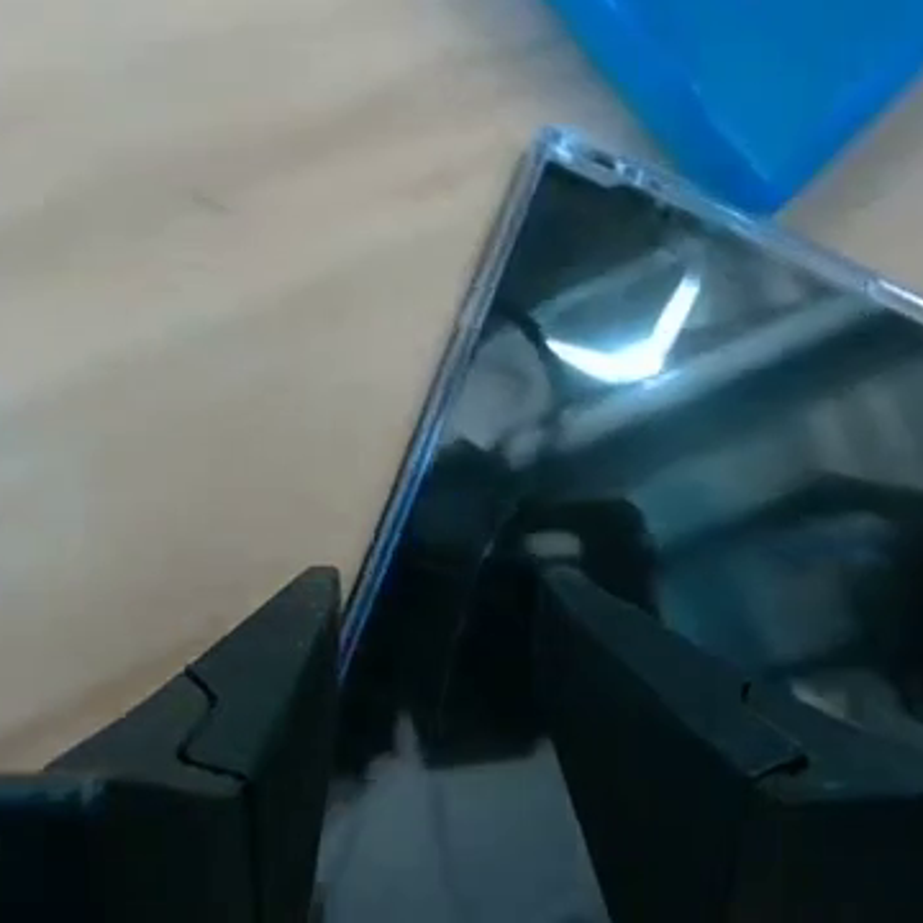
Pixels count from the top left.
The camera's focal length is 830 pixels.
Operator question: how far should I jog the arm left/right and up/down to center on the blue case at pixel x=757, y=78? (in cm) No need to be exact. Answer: The move is 4 centimeters right and 7 centimeters up.
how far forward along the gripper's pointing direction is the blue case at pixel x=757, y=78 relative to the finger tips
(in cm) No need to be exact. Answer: Roughly 3 centimeters.
